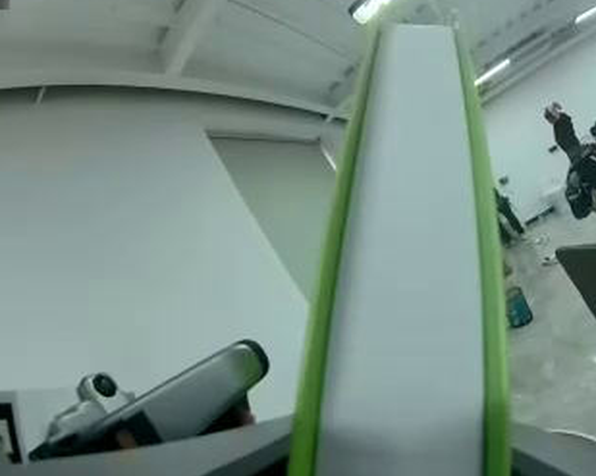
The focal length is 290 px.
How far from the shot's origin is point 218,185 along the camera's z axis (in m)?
1.84

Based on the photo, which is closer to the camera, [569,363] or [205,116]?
[569,363]

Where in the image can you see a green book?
(404, 305)

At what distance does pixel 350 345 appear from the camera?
0.07 meters

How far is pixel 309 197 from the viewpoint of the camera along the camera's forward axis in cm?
265.6

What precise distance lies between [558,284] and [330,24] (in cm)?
300.5

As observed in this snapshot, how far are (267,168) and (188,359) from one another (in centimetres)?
169.8

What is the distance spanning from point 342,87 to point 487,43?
2332mm

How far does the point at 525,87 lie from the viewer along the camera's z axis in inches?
125.83

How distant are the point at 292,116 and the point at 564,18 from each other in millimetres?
4043

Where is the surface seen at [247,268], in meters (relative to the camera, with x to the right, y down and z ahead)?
(-0.275, 0.164, 1.642)

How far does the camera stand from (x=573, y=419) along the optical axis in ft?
2.41

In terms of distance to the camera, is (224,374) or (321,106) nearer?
(224,374)

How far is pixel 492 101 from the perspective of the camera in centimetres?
358.3

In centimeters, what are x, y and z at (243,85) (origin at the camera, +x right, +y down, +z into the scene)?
(-45.8, -115.9, 222.7)

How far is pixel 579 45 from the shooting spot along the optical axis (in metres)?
2.48

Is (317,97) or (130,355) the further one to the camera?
(317,97)

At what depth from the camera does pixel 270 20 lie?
6.286ft
